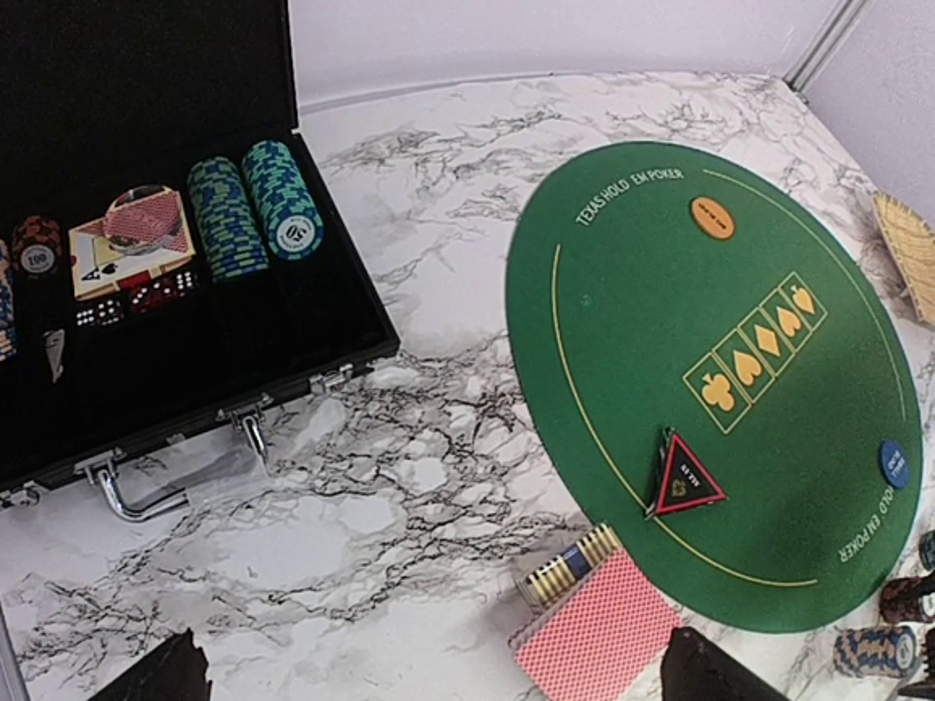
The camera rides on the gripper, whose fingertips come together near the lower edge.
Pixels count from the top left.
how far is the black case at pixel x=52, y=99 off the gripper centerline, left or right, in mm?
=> It comes to 257 mm to the left.
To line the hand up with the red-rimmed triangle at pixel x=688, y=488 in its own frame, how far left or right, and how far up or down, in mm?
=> It's 177 mm to the right and 118 mm down.
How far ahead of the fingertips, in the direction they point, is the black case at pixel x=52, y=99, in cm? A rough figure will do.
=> 27 cm.
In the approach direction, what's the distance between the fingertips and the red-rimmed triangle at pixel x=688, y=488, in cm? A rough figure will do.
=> 22 cm forward.
